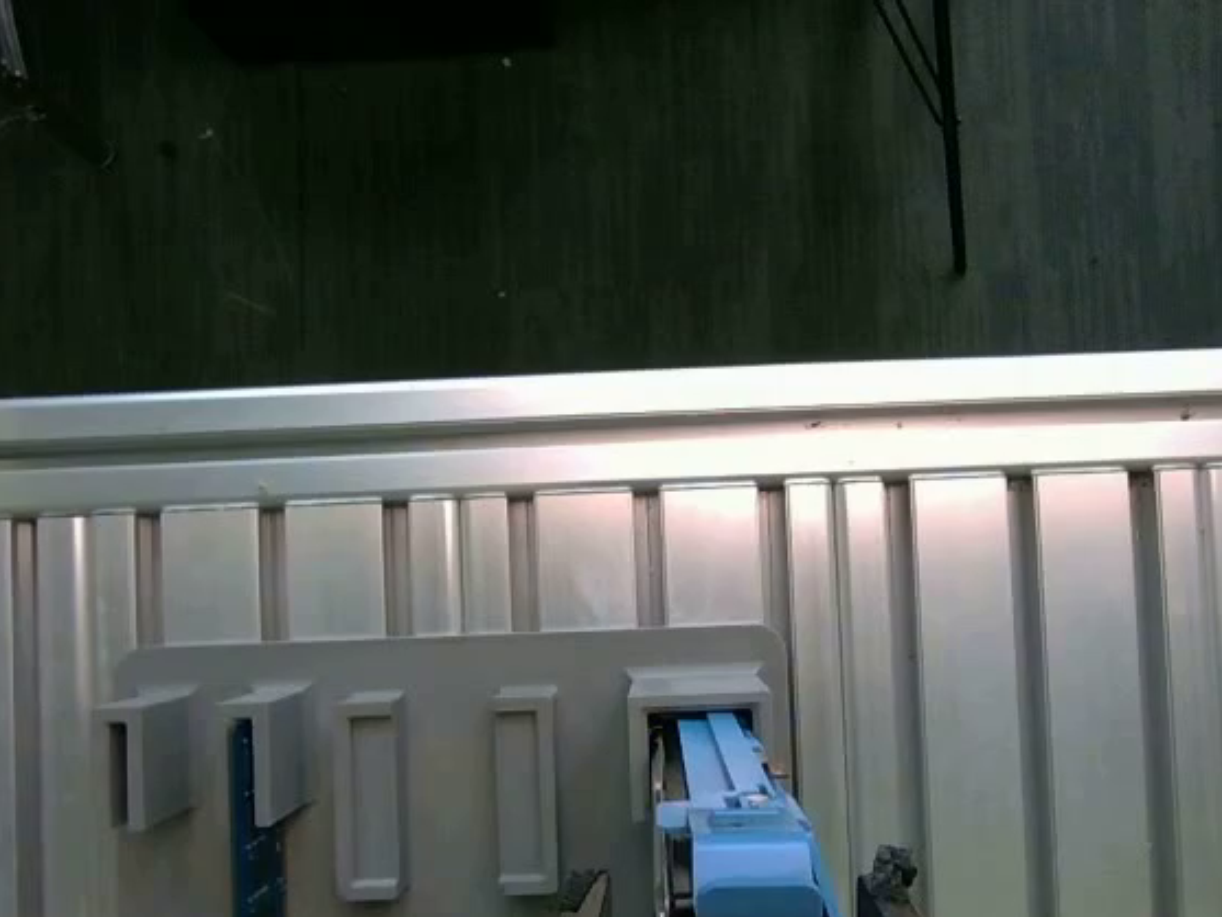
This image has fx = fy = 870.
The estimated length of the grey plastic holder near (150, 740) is 1.5 in.
